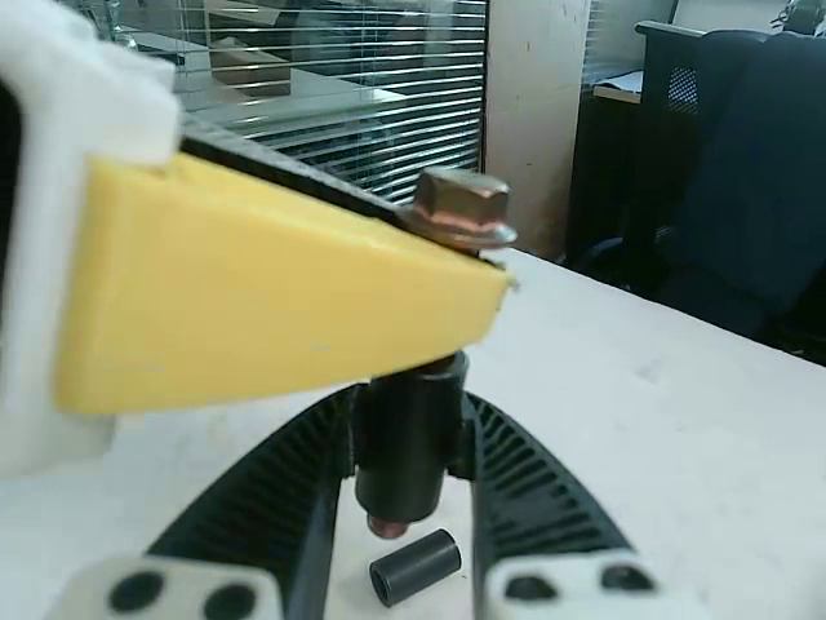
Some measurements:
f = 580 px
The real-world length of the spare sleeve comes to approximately 3.8cm.
